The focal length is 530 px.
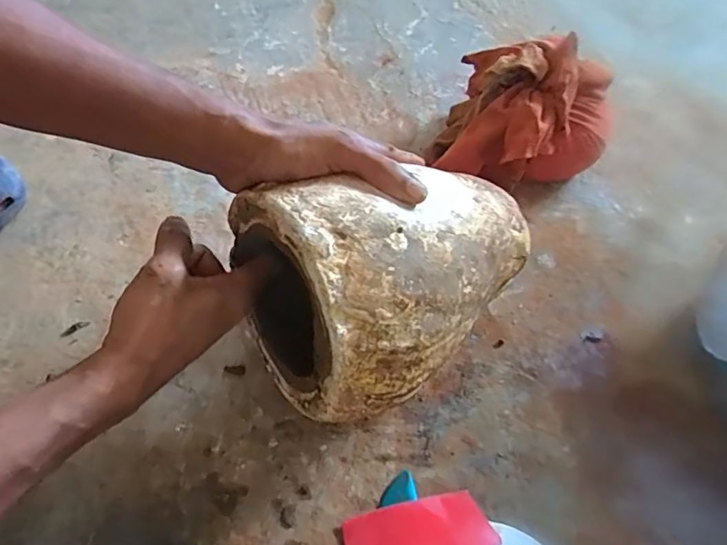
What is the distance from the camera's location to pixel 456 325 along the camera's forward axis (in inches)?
14.74

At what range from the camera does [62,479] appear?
0.398m

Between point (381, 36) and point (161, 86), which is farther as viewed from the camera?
point (381, 36)

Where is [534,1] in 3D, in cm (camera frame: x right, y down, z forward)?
(26.9, -42.7, 83.8)

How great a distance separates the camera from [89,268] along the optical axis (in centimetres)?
50.4

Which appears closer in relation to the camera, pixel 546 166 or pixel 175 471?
pixel 175 471

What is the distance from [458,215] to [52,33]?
0.896ft

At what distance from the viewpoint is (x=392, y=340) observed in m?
0.336

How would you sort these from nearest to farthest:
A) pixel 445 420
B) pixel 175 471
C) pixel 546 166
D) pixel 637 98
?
pixel 175 471
pixel 445 420
pixel 546 166
pixel 637 98

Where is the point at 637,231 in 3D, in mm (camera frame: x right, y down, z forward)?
(304, -45, 590)

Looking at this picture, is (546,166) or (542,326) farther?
(546,166)

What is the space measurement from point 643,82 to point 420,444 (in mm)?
639

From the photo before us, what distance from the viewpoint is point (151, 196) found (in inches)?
22.20

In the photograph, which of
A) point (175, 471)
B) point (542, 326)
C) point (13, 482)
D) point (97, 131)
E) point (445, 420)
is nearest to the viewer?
point (13, 482)

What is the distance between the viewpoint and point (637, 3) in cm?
85.9

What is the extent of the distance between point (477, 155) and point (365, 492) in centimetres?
35.9

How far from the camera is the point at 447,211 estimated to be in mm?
380

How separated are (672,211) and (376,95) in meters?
0.383

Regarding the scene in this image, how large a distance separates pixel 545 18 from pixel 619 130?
242 mm

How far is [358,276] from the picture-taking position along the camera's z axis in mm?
324

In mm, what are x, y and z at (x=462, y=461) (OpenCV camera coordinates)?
(81, 154, 435)

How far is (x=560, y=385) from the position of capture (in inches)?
18.94

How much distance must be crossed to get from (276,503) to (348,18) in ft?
2.222
